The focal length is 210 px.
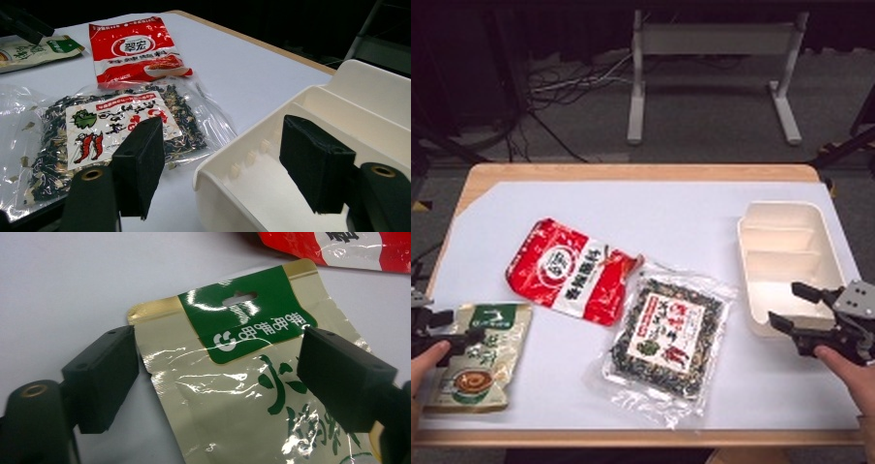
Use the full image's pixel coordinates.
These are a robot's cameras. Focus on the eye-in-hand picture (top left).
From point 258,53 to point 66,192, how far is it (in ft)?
1.348

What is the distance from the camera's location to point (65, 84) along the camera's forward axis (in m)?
0.333

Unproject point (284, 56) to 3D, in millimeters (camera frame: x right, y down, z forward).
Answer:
(182, -137, 483)

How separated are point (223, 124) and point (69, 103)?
0.200m

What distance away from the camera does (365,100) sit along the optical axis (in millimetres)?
231

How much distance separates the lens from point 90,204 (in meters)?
0.053

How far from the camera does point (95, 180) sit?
0.062 metres

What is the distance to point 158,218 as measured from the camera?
0.187 m

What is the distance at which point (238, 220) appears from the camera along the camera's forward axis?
0.394ft

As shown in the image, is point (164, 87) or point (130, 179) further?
point (164, 87)

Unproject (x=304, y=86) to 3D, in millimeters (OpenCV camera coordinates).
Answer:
(173, -51, 366)

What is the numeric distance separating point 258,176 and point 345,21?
207.3 cm

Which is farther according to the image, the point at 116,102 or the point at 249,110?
the point at 249,110

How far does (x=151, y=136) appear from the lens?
0.081 m

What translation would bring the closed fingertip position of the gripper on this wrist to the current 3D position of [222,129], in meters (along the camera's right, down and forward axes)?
(0.013, 0.010, 0.151)

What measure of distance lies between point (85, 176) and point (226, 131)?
0.207 meters

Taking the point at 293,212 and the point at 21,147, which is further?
the point at 21,147

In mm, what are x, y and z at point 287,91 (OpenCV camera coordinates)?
(137, -41, 351)

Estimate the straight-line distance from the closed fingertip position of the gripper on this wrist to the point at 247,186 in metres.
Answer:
0.121

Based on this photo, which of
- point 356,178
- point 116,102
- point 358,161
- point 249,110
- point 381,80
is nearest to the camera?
point 356,178

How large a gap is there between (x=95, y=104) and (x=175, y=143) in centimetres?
12.5

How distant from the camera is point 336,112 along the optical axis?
0.236 m

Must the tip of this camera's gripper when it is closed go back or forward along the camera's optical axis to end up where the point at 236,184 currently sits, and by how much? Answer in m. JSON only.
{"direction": "forward", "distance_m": 0.098}

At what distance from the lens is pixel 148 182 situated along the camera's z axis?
0.076m

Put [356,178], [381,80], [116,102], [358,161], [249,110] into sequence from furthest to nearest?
1. [249,110]
2. [116,102]
3. [381,80]
4. [358,161]
5. [356,178]

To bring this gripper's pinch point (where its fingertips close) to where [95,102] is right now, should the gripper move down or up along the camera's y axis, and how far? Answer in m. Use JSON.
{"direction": "up", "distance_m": 0.025}

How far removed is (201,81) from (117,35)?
8.86 inches
